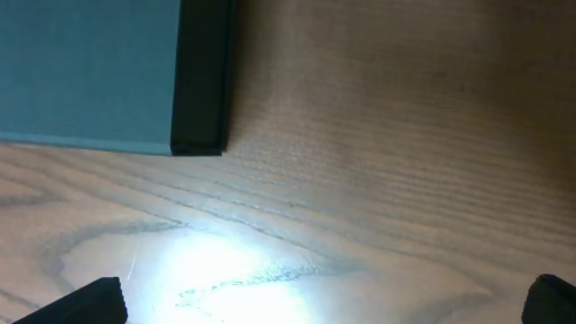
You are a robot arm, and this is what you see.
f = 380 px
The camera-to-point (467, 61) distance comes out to 22cm.
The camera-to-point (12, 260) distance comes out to 25cm.
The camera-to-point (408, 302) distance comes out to 23cm.
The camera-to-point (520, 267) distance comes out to 22cm.
